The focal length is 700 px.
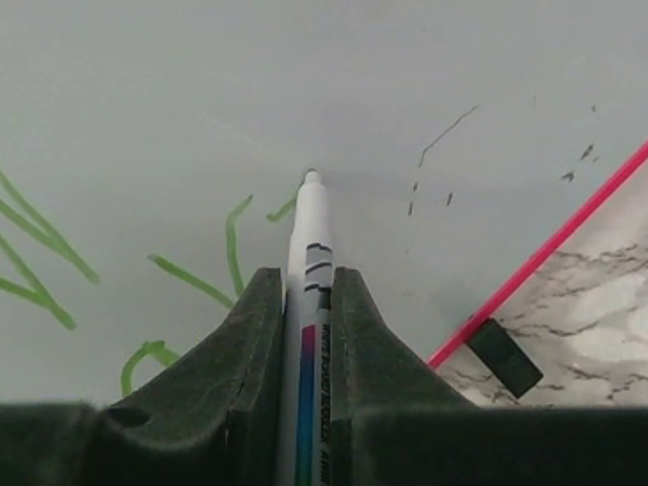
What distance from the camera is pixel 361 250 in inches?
8.50

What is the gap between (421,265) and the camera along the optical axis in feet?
0.756

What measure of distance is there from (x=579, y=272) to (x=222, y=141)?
0.504 feet

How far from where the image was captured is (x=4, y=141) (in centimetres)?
16.0

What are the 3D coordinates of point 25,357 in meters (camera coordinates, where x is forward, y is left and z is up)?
(0.192, 0.080, -0.031)

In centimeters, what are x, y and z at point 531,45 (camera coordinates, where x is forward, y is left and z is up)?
(20.1, -6.1, 5.8)

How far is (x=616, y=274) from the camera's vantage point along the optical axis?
0.258m

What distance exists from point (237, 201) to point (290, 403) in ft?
0.276

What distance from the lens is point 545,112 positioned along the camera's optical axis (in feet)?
0.710

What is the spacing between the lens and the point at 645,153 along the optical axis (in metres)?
0.242

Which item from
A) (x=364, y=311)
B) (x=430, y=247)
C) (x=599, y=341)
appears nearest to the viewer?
(x=364, y=311)

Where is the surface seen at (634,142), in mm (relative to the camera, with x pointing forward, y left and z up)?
(238, -108, 35)

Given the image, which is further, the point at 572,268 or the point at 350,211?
the point at 572,268

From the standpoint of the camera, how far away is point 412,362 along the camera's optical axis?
0.098 meters

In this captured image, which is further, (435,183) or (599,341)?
(599,341)

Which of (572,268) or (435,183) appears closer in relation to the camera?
(435,183)

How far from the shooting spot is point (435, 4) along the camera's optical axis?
0.181 metres

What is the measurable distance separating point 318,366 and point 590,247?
0.176 metres

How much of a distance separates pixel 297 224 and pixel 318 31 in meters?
0.049

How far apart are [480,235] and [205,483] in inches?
7.25

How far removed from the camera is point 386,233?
0.217m

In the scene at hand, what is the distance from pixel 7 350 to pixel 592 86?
190 mm

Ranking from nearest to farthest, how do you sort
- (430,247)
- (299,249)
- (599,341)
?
1. (299,249)
2. (430,247)
3. (599,341)
